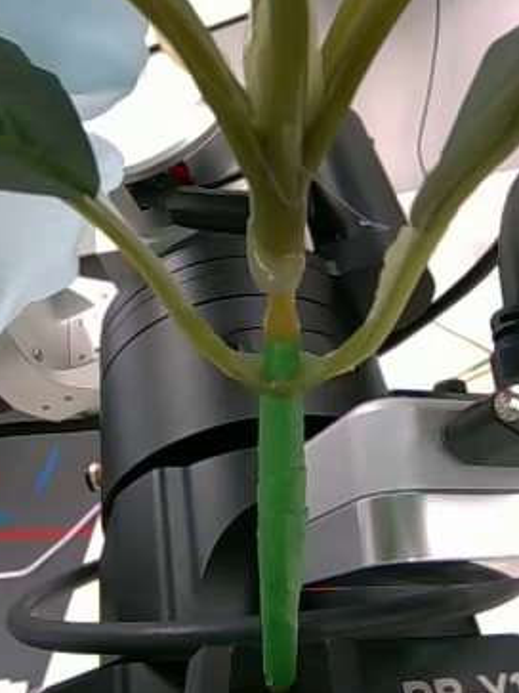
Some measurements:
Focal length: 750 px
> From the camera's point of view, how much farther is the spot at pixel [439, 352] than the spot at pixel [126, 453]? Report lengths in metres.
~0.474 metres
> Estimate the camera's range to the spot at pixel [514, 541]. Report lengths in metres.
~0.106 metres
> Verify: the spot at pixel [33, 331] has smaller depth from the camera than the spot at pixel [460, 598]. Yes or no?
no
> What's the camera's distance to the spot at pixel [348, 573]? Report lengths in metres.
~0.112 metres
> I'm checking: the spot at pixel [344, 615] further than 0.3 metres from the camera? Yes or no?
no
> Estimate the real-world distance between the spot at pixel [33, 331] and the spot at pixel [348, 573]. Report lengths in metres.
~0.210 metres
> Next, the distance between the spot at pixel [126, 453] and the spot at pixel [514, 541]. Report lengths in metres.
~0.110 metres
